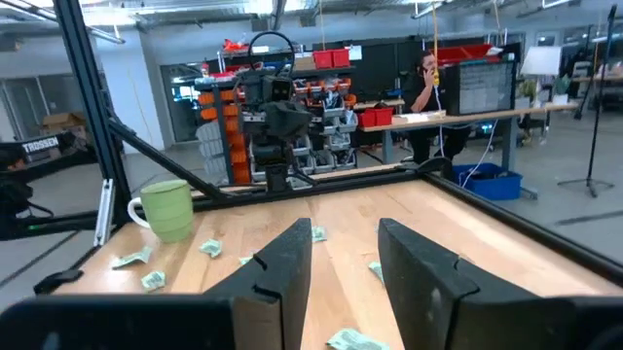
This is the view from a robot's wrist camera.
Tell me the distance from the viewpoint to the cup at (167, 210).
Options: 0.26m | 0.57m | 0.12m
0.57m

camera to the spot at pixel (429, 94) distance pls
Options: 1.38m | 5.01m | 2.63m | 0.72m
2.63m

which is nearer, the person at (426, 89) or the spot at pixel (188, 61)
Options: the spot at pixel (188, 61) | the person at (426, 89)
the person at (426, 89)

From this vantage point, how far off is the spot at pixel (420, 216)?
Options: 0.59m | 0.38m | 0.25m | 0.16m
0.59m

